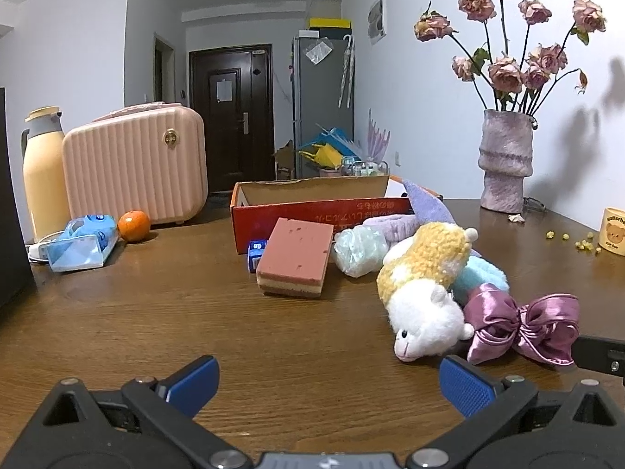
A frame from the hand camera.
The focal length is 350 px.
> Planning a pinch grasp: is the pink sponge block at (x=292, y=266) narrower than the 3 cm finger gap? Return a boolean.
false
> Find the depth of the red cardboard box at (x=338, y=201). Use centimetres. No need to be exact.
49
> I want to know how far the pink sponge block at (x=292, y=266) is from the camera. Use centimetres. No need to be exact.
36
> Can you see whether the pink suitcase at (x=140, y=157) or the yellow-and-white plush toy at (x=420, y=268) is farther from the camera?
pink suitcase
